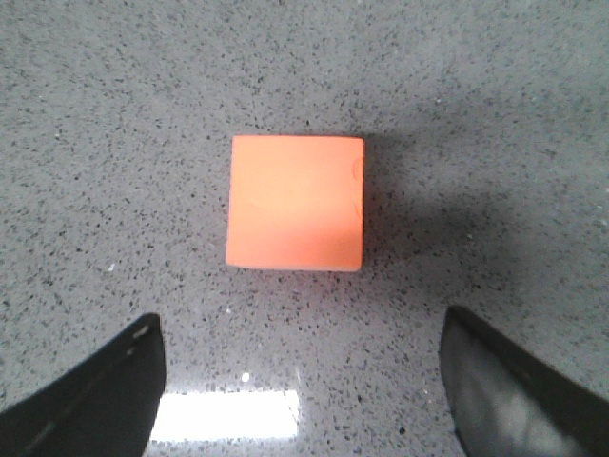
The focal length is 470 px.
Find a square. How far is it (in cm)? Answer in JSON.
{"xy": [296, 203], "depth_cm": 21.1}
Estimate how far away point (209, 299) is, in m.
0.27
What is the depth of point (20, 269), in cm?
27.1
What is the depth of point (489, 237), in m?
0.27
